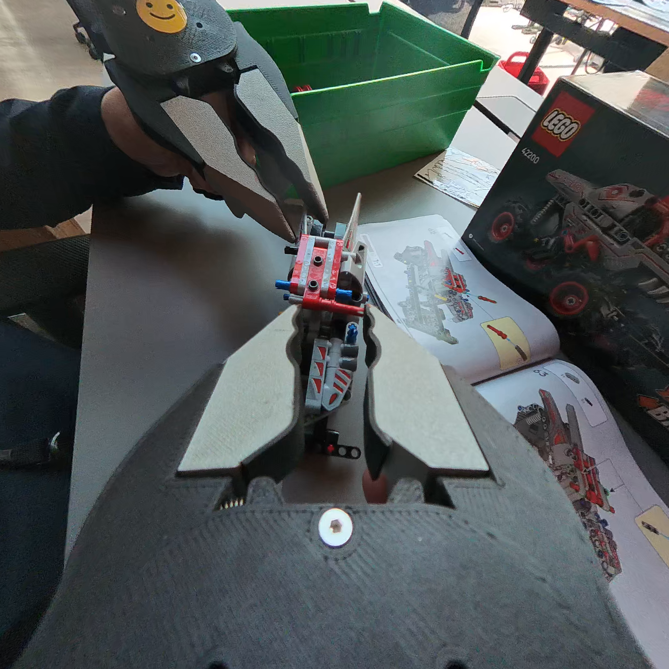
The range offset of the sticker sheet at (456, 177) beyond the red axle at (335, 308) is 231 millimeters.
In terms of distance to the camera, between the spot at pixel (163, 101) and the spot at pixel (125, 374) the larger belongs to the spot at pixel (125, 374).
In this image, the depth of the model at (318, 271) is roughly 150 millimeters.
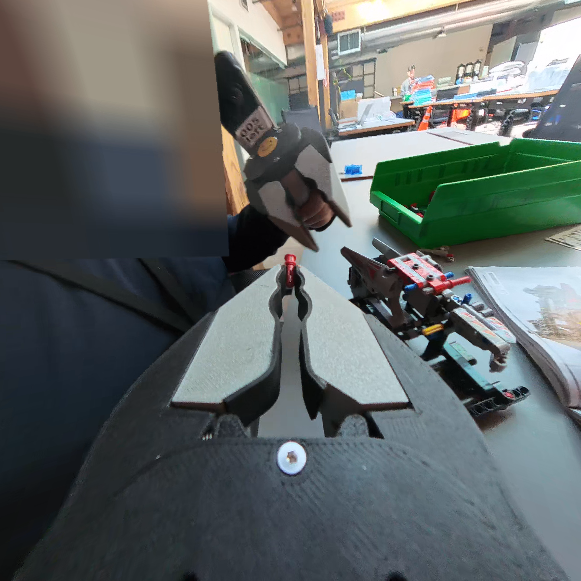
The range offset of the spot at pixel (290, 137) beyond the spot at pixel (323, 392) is 182 millimeters.
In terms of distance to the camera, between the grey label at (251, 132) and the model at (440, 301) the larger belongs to the grey label.
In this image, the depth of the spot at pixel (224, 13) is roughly 3731 millimeters.
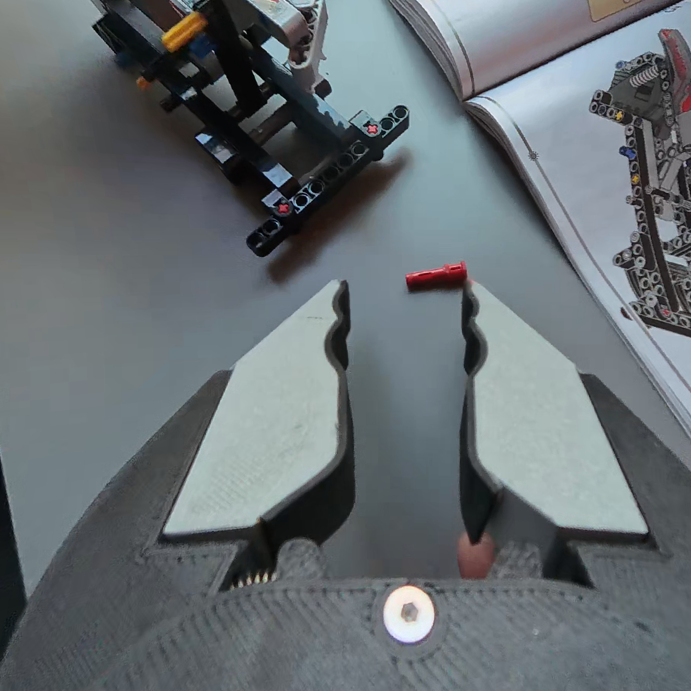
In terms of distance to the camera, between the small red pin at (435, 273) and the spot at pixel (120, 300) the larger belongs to the spot at pixel (120, 300).
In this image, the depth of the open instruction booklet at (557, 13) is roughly 163 millimeters.
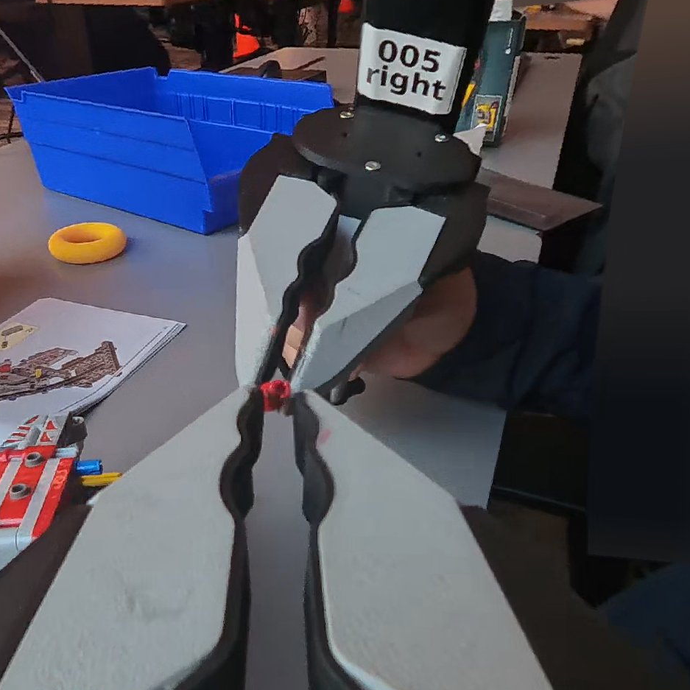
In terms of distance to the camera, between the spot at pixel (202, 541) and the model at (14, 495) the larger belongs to the model at (14, 495).
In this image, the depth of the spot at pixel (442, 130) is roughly 274 millimeters.
